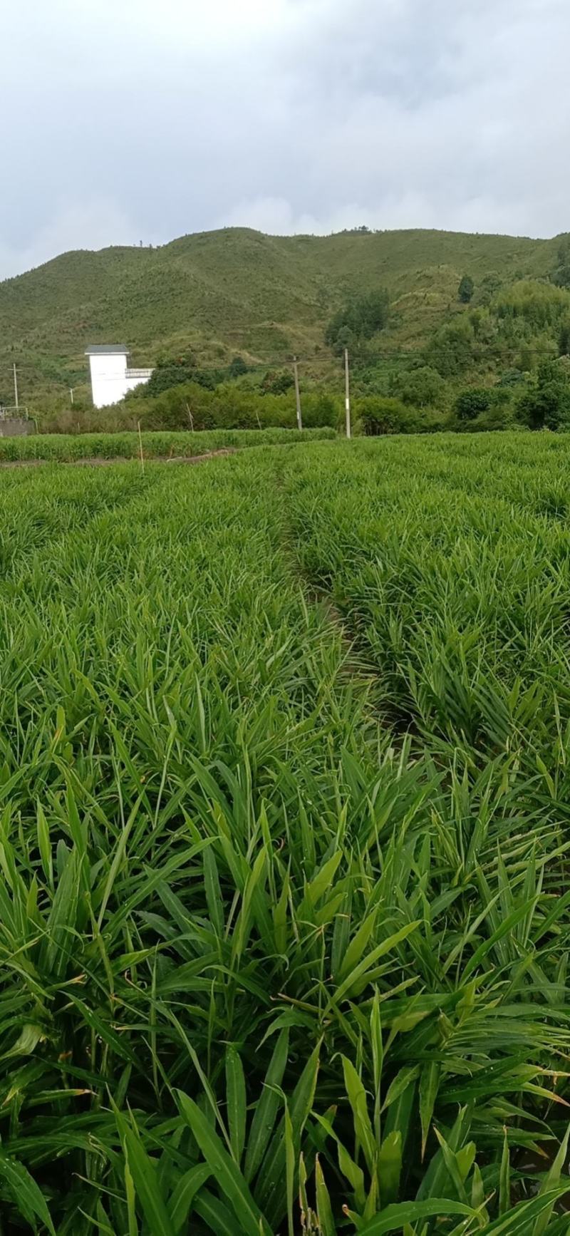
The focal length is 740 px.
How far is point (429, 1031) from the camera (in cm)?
90.0
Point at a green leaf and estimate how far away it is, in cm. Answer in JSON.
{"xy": [266, 1108], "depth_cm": 88.4}
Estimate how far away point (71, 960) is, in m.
0.92
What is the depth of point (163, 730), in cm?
107.7
